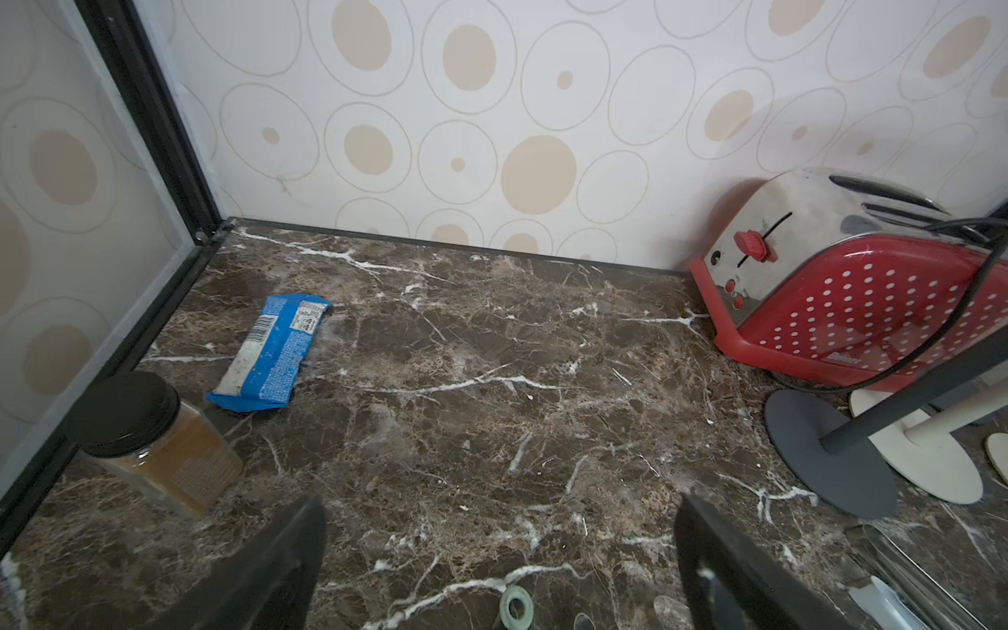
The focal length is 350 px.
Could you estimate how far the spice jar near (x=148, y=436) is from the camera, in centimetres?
Approximately 19.0 cm.
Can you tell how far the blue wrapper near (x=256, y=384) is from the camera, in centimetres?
Approximately 30.6 cm.
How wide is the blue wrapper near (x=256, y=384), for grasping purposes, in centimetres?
Approximately 5.8 cm.
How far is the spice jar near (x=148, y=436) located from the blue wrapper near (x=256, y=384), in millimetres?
Approximately 118 mm.
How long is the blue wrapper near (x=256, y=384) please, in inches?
Approximately 5.0 in.
